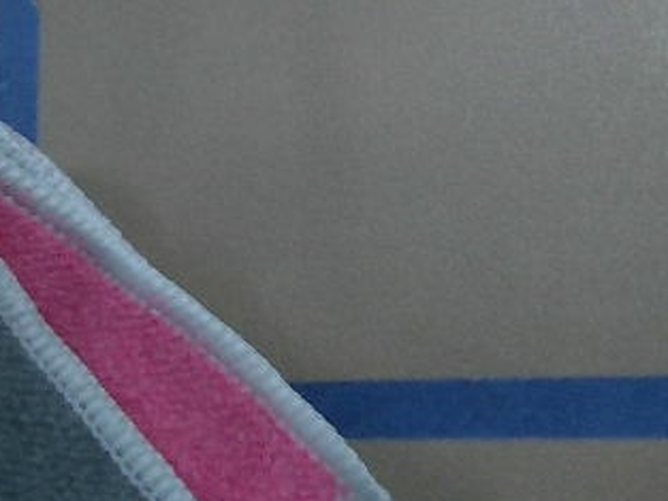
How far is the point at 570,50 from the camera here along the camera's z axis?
185 millimetres

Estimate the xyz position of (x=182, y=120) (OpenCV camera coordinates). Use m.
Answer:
(-0.030, -0.026, 0.193)

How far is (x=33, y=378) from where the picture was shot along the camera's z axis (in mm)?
167

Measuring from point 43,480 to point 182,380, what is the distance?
0.029 m

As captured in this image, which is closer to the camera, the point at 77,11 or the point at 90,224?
the point at 90,224

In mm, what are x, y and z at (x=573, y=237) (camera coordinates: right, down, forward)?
(42, -3, 180)

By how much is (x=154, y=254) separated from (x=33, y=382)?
3.6cm

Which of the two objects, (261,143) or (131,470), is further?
(261,143)

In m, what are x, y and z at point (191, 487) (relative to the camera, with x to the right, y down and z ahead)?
(-0.024, 0.039, 0.167)

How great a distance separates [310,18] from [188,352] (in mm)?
70

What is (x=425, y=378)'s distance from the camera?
0.590 feet

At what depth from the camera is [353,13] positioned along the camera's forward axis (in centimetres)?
19.2

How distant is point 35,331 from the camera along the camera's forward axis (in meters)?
0.167

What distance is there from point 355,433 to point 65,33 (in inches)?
3.95

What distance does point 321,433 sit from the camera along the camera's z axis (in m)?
0.168

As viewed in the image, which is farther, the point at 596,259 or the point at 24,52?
the point at 24,52

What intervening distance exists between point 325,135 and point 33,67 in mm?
64

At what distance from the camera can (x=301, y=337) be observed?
184 millimetres

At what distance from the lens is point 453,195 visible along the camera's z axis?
0.184 metres

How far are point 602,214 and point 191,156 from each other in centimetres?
7.7

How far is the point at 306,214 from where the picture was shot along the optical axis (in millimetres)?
187
